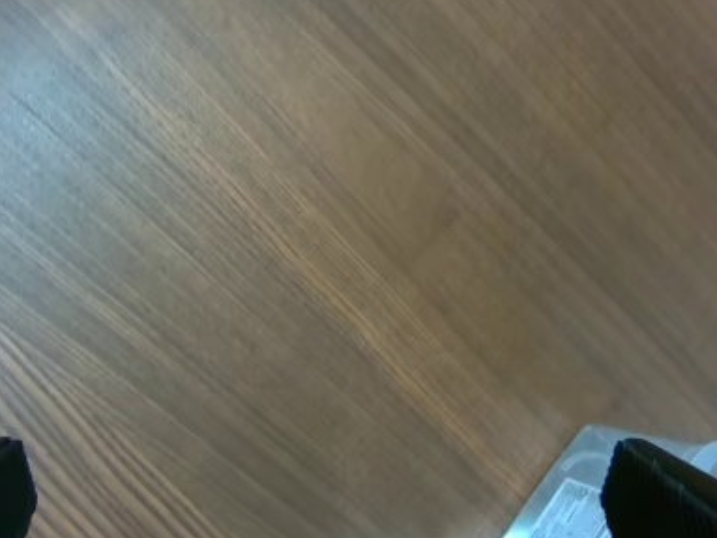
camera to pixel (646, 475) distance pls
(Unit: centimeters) 8.8
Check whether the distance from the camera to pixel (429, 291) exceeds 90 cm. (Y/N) N
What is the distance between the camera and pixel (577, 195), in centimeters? 40.4
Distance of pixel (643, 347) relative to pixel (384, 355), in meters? 0.187
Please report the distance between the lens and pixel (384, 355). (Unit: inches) 13.9
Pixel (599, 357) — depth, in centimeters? 40.7
